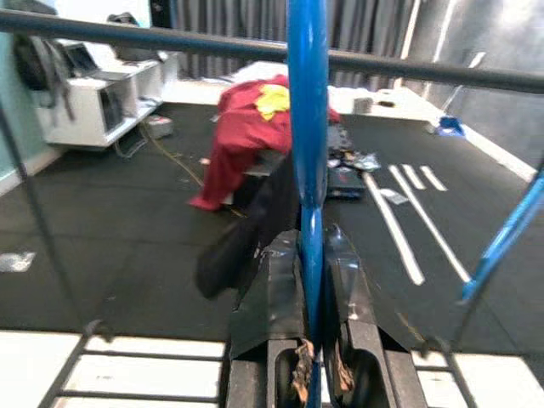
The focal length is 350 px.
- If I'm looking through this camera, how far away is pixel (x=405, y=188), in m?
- It's 1.867m away.
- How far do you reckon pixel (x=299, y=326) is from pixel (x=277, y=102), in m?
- About 1.472m, straight-line.
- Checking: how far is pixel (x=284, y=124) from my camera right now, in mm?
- That's 1392mm.
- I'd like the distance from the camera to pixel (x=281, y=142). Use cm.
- 133.5cm from the camera.
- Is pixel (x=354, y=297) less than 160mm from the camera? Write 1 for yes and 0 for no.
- 1
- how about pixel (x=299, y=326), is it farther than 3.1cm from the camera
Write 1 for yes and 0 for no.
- 1
